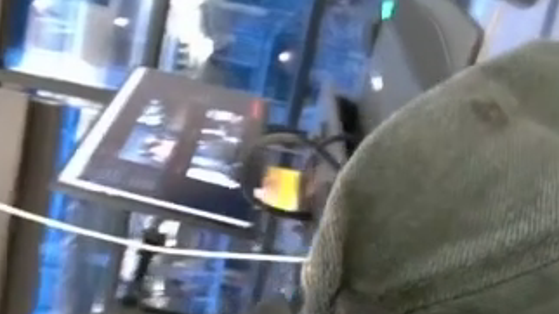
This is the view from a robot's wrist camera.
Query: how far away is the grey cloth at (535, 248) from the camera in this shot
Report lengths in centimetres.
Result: 10.0 cm.
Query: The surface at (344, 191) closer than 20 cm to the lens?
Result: Yes.
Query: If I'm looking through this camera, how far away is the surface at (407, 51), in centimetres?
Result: 103.6 cm.
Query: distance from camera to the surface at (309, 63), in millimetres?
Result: 3170 mm.
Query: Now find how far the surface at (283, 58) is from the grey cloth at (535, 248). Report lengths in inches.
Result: 123.1 in.
